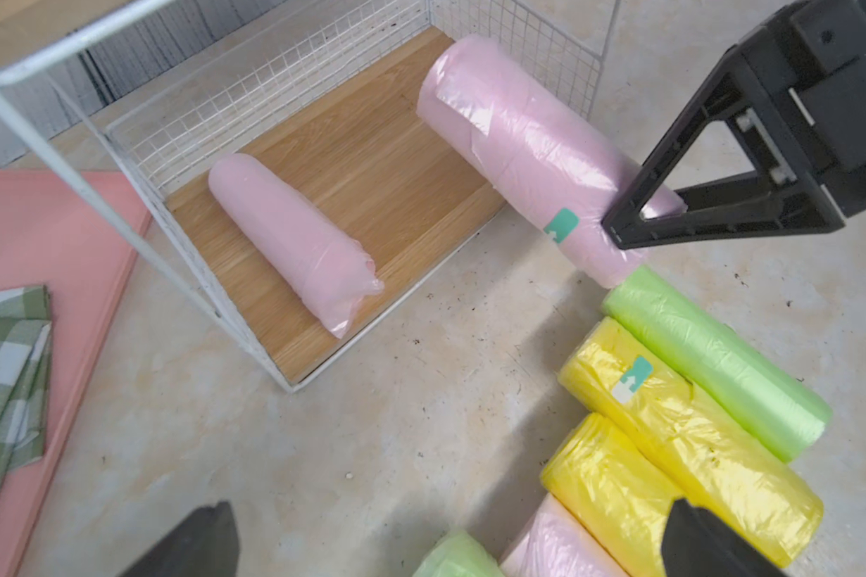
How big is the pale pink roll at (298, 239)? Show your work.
Physical span ~ 13.9 cm
Opposite edges: (221, 159), (360, 304)
Span in the image = sqrt((360 - 221)**2 + (304 - 159)**2) = 201 px
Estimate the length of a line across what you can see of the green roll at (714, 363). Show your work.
Physical span ~ 3.5 cm
Opposite edges: (698, 384), (738, 335)
Span in the image = sqrt((738 - 698)**2 + (384 - 335)**2) = 63 px
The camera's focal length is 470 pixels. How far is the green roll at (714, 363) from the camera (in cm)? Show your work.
Depth = focal length * physical span / span in the image = 470 * 3.5 / 63 = 26.1 cm
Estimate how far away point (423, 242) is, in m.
0.35
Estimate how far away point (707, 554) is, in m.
0.08
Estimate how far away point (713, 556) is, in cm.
7.6
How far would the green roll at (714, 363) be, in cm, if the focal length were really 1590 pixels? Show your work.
Depth = focal length * physical span / span in the image = 1590 * 3.5 / 63 = 88.3 cm
